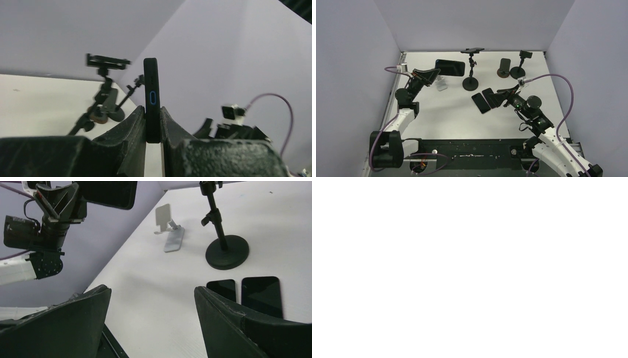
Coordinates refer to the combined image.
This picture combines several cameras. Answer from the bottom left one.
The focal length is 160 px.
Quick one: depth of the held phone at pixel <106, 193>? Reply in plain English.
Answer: From the viewpoint of this photo, the held phone at pixel <106, 193> is 273 mm away.
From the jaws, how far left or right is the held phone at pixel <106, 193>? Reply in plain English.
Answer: In the left-right direction, the held phone at pixel <106, 193> is displaced from the claw by 82 mm to the left.
